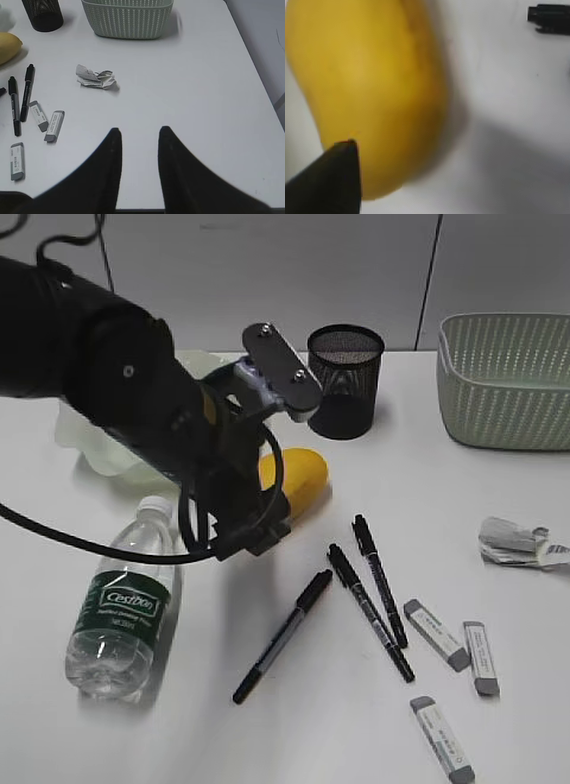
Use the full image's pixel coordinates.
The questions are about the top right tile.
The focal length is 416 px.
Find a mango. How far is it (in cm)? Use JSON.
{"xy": [364, 49], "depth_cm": 16.3}
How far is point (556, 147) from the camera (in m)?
0.19
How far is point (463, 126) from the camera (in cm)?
20.3
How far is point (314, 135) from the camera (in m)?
0.22
